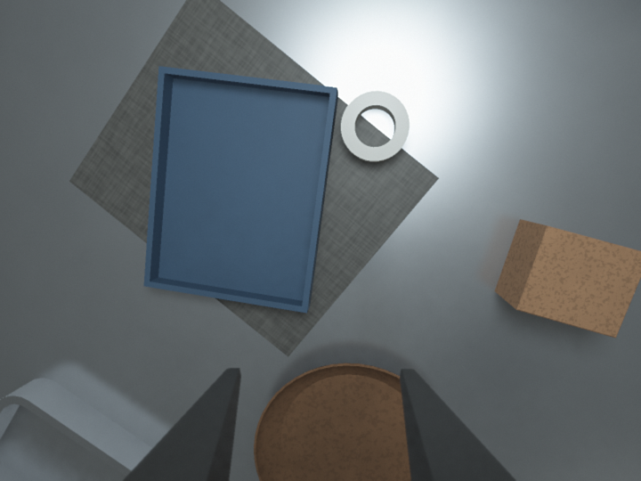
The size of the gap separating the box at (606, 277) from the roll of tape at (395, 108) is 11.3cm.
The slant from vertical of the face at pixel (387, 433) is 90°.
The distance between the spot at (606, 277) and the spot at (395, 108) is 19.3cm.
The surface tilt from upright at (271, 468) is 44°.
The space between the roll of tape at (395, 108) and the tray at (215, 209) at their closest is 0.7cm.
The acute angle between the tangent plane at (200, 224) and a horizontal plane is 0°.
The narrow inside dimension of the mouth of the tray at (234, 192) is 13.4cm.
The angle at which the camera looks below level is 80°.
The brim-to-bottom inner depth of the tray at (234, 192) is 1.6cm.
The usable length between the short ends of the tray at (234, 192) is 17.3cm.
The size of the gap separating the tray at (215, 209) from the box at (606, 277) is 15.3cm.
